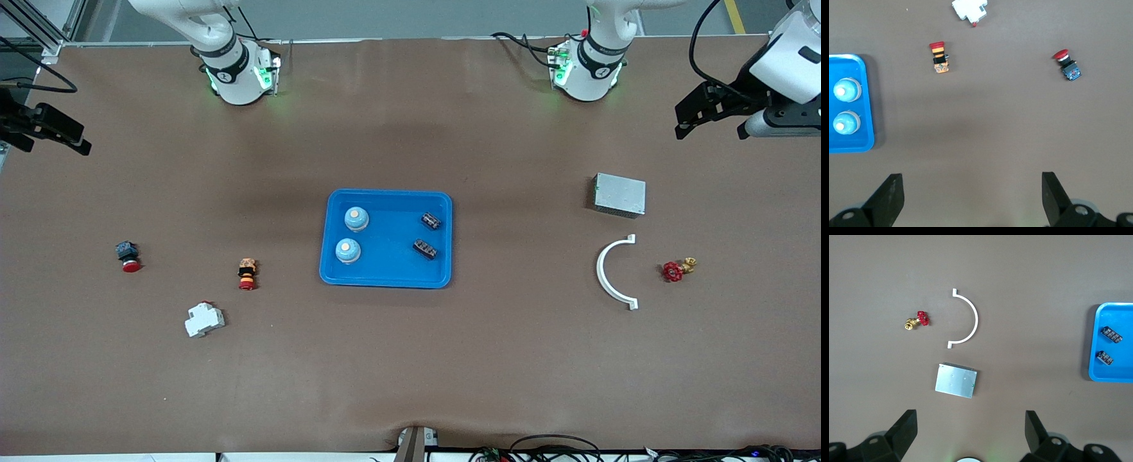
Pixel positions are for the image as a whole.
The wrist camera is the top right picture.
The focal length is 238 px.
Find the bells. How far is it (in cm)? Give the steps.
Location: (846, 89)
Edges: (847, 77), (847, 102)
Size in pixels = 102 - 77 = 25 px
Actual size ≈ 6.3 cm
Distance = focal length · actual size / size in pixels = 238 · 6.3 / 25 = 60.0 cm
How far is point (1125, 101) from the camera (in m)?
0.637
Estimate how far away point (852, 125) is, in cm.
62.1
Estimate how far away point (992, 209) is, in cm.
69.5
